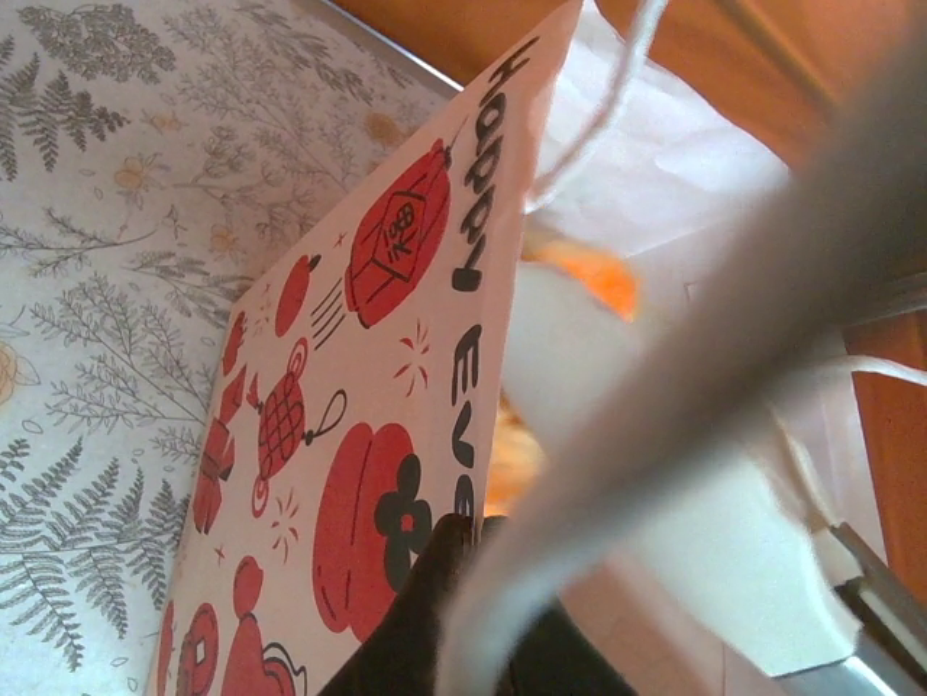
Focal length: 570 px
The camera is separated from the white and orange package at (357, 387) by 16 centimeters.
